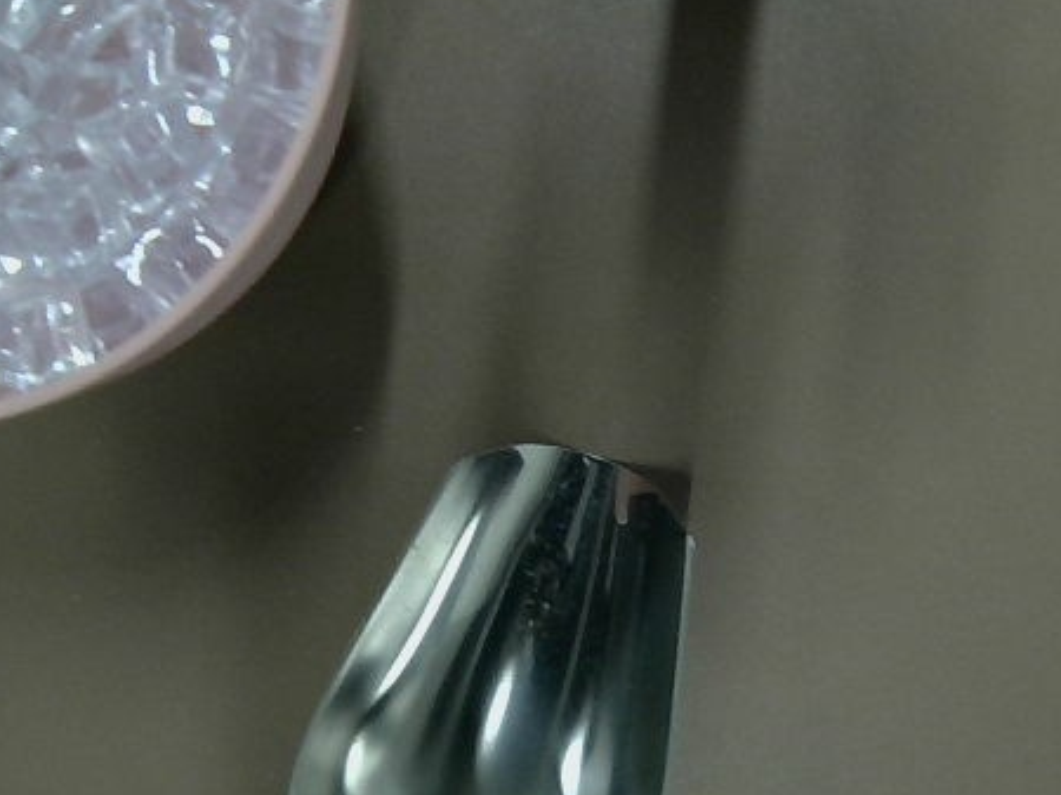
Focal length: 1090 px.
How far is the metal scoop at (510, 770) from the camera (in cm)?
29.7
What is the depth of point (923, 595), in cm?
31.8
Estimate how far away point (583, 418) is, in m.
0.32
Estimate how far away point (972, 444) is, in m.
0.31
